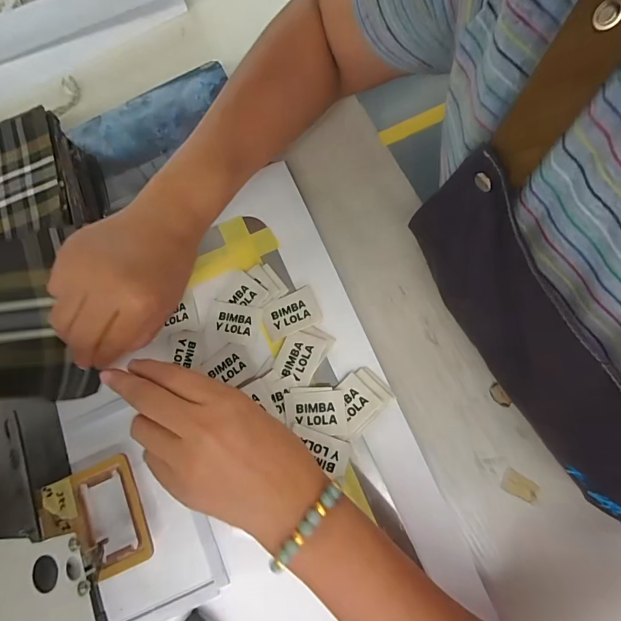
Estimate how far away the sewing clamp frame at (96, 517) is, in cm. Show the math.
Edges: (75, 472), (118, 574)
Physical span ≈ 8.6 cm
Span in the image = √((118 − 75)² + (574 − 472)²) = 111 px
Focal length ≈ 370 px
Depth = focal length × physical span / span in the image = 370 × 8.6 / 111 = 28.7 cm
